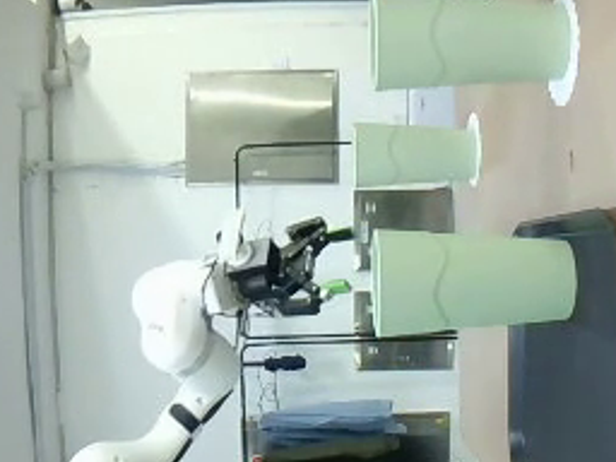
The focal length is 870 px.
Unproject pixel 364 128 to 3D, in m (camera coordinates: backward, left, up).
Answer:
(-1.086, -0.069, 0.129)

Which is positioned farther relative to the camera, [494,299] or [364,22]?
[364,22]

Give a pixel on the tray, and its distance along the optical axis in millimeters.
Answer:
(578, 386), 641 millimeters

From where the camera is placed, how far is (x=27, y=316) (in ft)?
14.00

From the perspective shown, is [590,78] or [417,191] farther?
[417,191]

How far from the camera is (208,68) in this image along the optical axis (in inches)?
174.79

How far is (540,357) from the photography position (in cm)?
75.7

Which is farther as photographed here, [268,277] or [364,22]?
[364,22]

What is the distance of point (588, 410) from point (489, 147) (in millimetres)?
465

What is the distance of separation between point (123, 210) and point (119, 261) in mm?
260

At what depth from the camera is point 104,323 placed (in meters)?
4.43

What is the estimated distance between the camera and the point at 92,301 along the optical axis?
443.4 centimetres

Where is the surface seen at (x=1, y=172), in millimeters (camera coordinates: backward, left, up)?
(-3948, 1440, 305)

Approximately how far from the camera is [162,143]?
4.43 m

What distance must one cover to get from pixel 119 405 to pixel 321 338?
1.12 m

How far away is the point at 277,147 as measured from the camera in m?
4.40

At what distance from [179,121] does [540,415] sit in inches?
151.66

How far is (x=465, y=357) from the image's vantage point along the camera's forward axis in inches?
47.33
